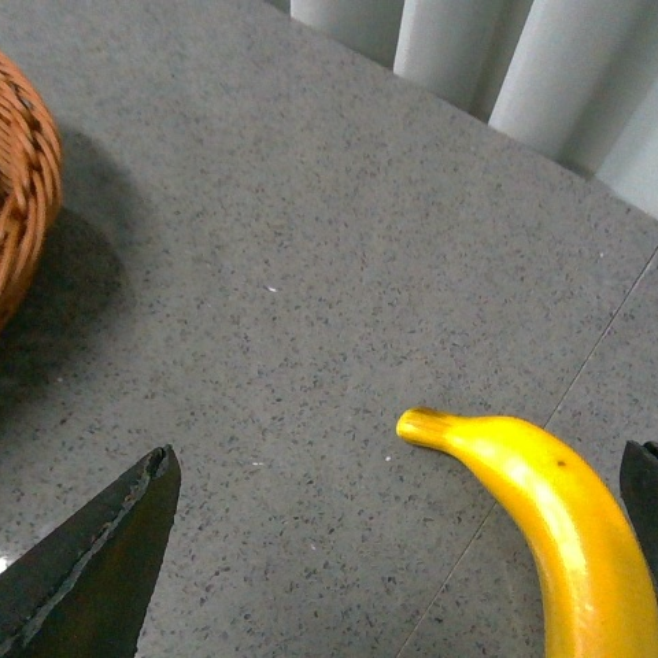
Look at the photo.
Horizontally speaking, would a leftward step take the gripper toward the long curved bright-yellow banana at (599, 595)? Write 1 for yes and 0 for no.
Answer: 0
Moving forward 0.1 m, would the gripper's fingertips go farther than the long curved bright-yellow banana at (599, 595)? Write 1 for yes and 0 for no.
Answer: 1
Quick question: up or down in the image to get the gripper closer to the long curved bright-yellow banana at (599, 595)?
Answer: down
